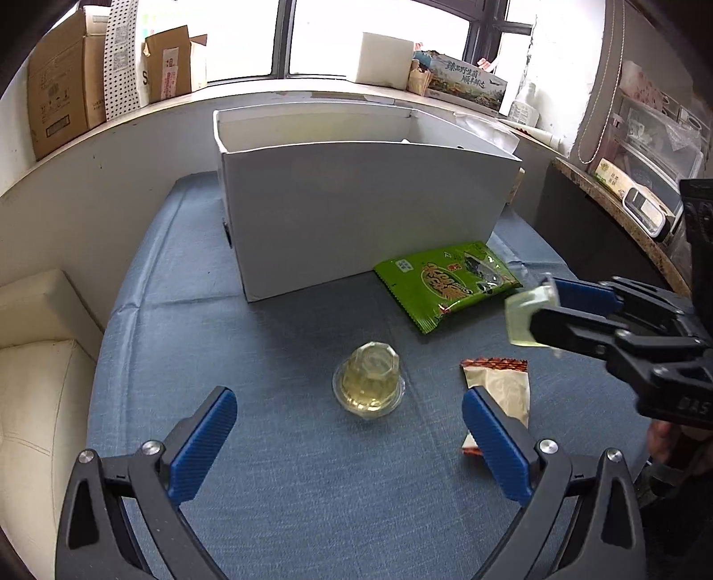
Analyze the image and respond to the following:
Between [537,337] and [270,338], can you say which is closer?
[537,337]

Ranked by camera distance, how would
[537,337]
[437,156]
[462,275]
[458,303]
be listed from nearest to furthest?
[537,337] < [437,156] < [458,303] < [462,275]

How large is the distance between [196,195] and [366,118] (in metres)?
0.261

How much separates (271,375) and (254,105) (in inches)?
15.66

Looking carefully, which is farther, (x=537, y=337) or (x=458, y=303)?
(x=458, y=303)

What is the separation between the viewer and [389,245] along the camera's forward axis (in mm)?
231

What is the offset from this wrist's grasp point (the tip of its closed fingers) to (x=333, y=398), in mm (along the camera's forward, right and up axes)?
(37, -12, -22)

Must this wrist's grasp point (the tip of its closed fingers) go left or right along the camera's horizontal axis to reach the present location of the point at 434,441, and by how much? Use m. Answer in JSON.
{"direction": "right", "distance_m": 0.053}

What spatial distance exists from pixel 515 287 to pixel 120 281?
74.2 cm

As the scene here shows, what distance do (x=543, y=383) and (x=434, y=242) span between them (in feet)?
0.557

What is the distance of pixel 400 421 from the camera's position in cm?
16.2

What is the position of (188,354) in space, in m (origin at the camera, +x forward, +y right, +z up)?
(0.170, -0.117, -0.033)

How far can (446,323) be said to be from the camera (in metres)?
0.219

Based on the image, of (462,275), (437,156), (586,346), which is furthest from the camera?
(462,275)

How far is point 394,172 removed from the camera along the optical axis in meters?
0.174

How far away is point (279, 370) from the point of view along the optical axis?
0.175 m

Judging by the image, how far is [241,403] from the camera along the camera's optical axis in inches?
6.14

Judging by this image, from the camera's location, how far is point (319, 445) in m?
0.147

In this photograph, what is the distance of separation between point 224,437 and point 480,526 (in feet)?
0.517

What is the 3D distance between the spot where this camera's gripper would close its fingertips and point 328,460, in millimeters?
55

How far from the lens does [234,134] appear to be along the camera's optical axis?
0.256 metres

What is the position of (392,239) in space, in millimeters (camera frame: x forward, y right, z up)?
(227, 34, 60)

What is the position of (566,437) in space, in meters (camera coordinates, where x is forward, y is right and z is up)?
(0.157, 0.178, -0.106)

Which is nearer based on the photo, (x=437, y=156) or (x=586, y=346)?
(x=586, y=346)

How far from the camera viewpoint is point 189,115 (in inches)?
11.39

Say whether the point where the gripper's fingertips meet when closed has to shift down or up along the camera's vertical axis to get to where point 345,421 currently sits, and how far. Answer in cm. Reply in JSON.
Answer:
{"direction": "down", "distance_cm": 3.4}

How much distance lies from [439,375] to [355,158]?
0.158m
